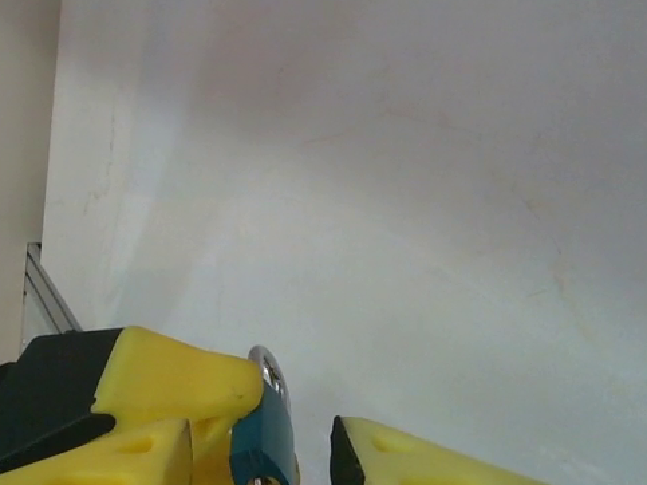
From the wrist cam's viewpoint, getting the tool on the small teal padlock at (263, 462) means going down.
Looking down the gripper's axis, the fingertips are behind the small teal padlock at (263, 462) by 1 cm.
